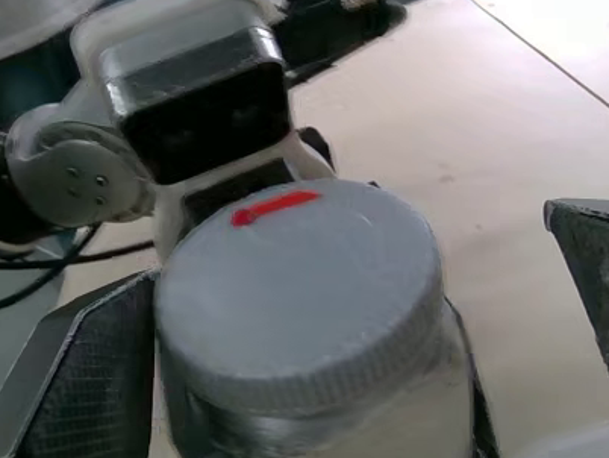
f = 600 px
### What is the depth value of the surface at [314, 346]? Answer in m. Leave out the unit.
0.082

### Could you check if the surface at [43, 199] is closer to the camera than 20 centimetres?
no

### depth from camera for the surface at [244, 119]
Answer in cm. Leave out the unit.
14.6

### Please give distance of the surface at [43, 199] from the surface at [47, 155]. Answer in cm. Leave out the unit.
2.4

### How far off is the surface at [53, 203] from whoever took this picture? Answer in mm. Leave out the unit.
257

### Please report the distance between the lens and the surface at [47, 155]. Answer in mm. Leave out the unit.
242

